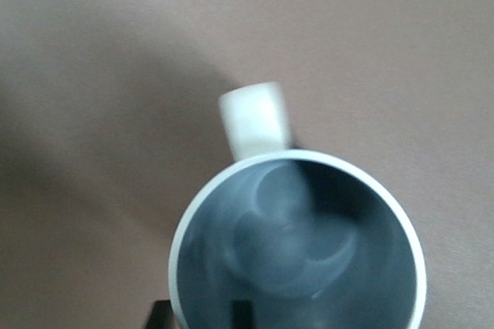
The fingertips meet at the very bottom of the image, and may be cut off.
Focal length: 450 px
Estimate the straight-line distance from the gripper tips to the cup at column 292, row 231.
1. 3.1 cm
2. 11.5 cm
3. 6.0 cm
3

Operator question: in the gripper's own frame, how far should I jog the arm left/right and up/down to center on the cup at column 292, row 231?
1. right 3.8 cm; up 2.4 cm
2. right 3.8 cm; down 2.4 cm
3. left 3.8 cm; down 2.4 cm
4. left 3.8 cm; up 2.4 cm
1

